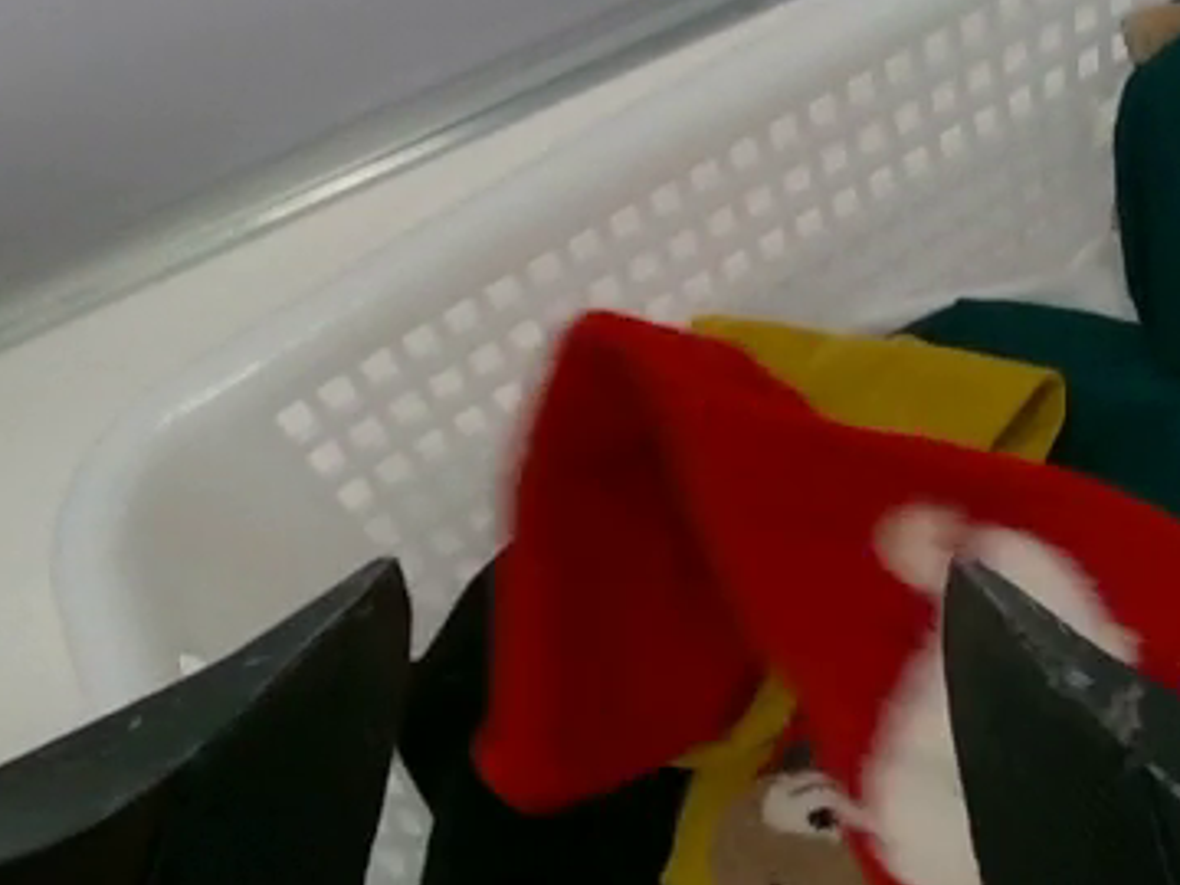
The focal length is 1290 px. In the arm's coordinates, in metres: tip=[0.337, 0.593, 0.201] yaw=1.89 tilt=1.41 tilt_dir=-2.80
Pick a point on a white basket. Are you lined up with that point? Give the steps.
White basket: at (876, 162)
Spot straight below the gripper: (755, 820)
Gap right in the picture ≈ 0.033 m
Gap up in the picture ≈ 0.150 m
Picture right, in the arm's axes = (cos(yaw), sin(yaw)) = (cos(1.89), sin(1.89)) = (-0.314, 0.949)
Picture up, in the arm's axes = (-sin(yaw), cos(yaw)) = (-0.949, -0.314)
Move = gap right × picture right + gap up × picture up = 0.033 × (-0.314, 0.949) + 0.150 × (-0.949, -0.314) = (-0.153, -0.016) m
New position = tip + move = (0.337, 0.593) + (-0.153, -0.016) = (0.184, 0.577) m
Length of the move = √((-0.153)² + (-0.016)²) = 0.154 m
Lined up (within 0.02 m)? 0.154 ≥ 0.02, so no
